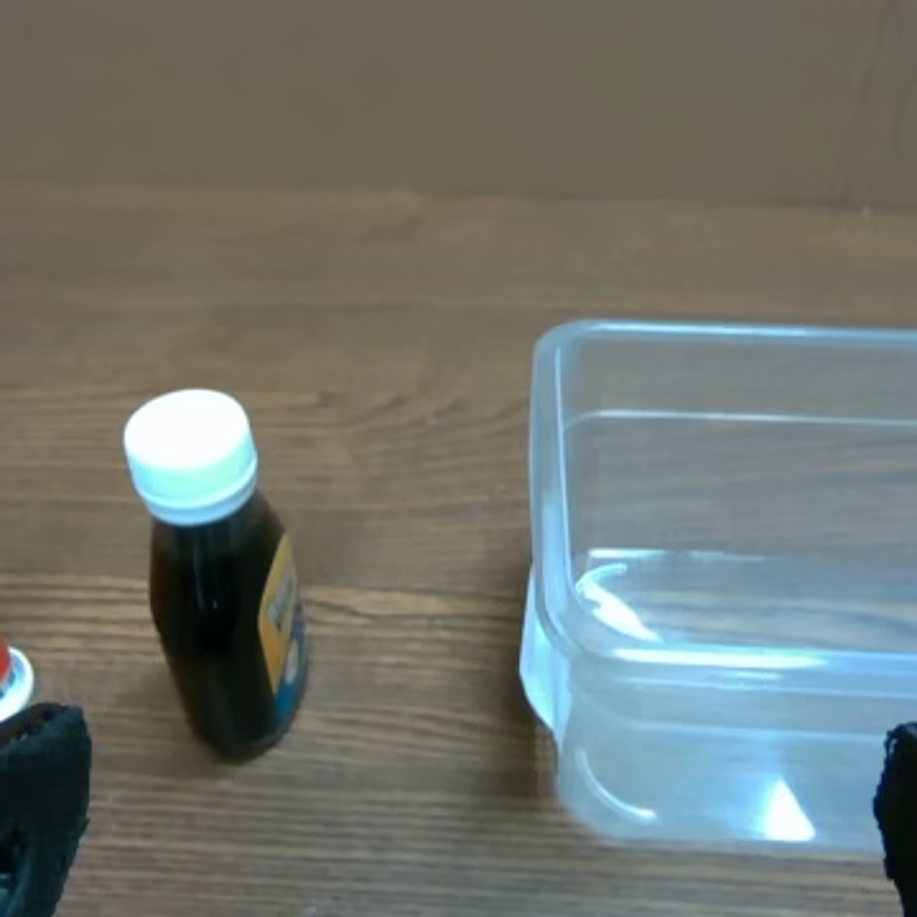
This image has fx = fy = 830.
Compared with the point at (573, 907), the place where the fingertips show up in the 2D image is higher.
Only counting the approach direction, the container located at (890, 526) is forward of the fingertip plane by 19.6 cm.
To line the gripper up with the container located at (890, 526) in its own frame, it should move 15.3 cm right and 8.5 cm down.
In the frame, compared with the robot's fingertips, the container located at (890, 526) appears higher.
